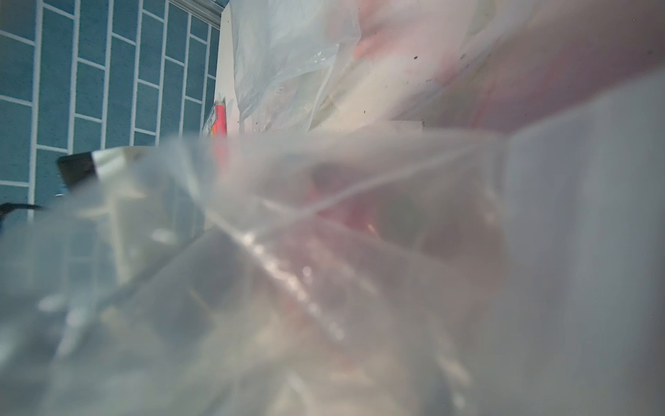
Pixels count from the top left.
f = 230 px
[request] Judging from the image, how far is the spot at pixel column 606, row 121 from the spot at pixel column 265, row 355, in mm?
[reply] 194 millimeters
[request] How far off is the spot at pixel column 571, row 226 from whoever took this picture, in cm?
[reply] 10.4 centimeters
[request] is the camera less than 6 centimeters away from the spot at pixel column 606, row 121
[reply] no
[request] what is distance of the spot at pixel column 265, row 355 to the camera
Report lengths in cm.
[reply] 13.2 centimeters
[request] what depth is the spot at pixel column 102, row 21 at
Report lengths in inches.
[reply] 16.9 inches
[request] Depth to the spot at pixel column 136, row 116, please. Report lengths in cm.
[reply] 47.8 centimeters
